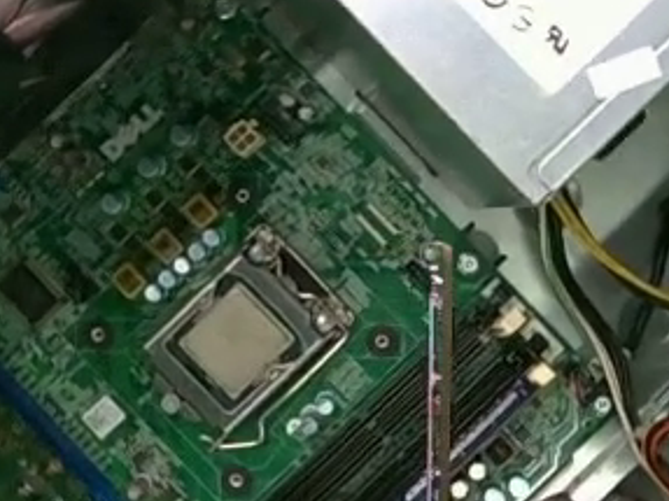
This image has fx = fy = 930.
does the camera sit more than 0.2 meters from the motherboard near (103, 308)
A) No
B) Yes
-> B
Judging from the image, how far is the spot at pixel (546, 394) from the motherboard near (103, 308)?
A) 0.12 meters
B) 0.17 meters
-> B
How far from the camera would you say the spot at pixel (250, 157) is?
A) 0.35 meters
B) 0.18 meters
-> A
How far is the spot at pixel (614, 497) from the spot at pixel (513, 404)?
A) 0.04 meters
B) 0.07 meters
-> B
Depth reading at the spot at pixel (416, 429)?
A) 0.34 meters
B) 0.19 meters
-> A
